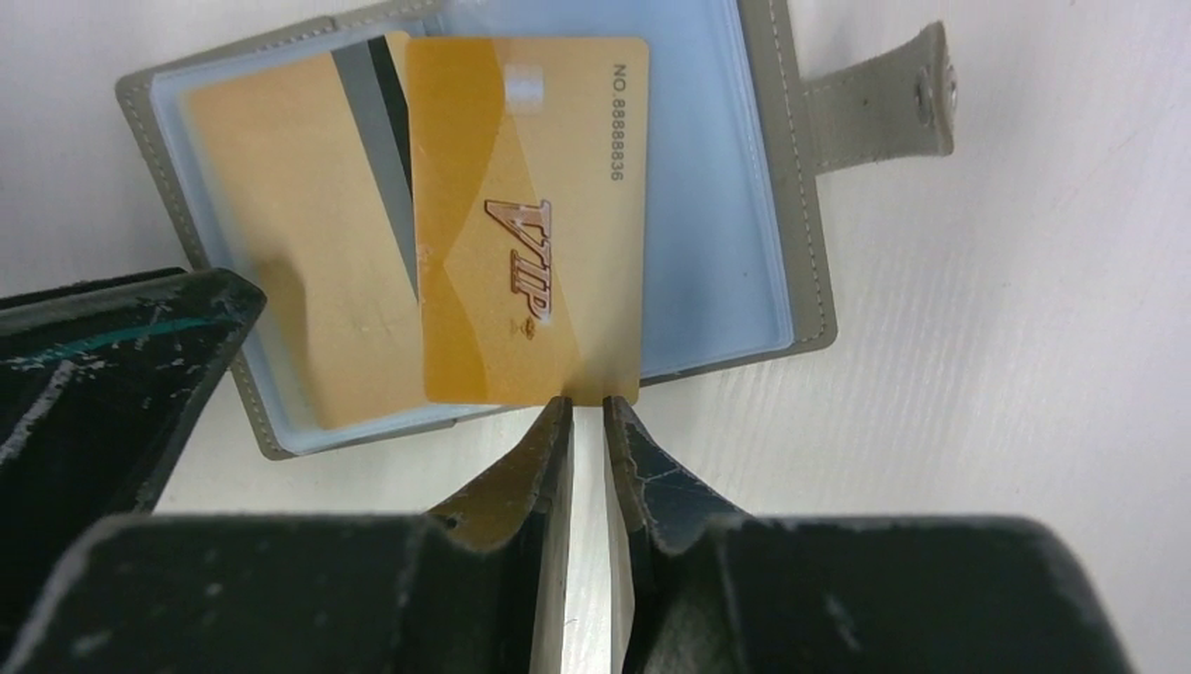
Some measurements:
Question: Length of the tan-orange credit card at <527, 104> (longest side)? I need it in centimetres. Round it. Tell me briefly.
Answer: Physically, the tan-orange credit card at <527, 104> is about 8 cm in length.

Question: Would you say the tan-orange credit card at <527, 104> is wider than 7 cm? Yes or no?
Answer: No.

